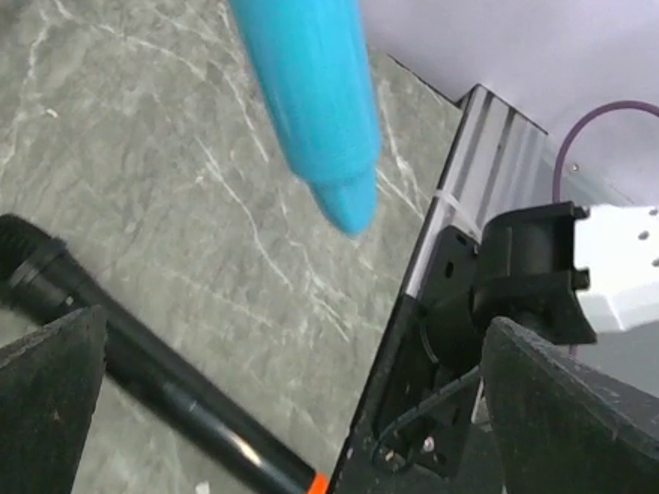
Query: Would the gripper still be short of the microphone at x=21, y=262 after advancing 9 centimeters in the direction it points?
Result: yep
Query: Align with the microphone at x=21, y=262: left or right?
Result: left
